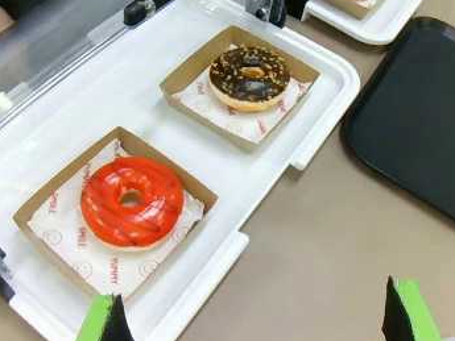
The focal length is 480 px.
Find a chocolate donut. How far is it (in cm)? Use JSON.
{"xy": [248, 75], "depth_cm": 54.6}
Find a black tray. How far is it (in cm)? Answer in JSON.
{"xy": [447, 120], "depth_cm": 59.0}
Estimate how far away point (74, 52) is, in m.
0.321
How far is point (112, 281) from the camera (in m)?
0.411
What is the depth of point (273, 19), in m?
0.592
